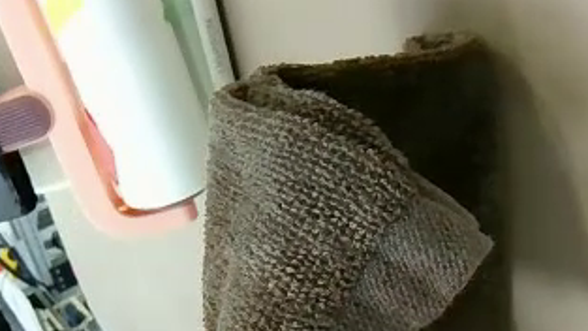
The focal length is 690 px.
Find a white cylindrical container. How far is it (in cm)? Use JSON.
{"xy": [117, 42], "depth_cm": 25.9}
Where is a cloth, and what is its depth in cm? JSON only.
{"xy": [354, 269], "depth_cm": 11.3}
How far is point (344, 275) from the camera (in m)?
0.113
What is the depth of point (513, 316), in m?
0.208
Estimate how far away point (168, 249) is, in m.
0.466
